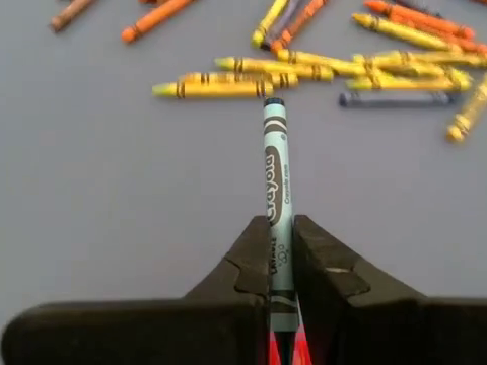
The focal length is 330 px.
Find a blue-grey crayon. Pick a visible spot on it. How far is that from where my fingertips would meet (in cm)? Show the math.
Where the fingertips would meet: at (279, 236), depth ≈ 10.9 cm
Blue-grey crayon: at (369, 99), depth ≈ 24.6 cm
Forward = object depth − fingertip depth = 24.6 − 10.9 = 13.7 cm
Right of the fingertips ≈ 8.1 cm
Down from the fingertips ≈ -7.9 cm
Straight-line distance = √(forward² + right² + down²) = √(13.7² + 8.1² + (-7.9)²) = 17.8 cm
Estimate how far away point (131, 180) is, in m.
0.231
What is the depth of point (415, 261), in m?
0.210
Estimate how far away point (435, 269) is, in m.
0.208
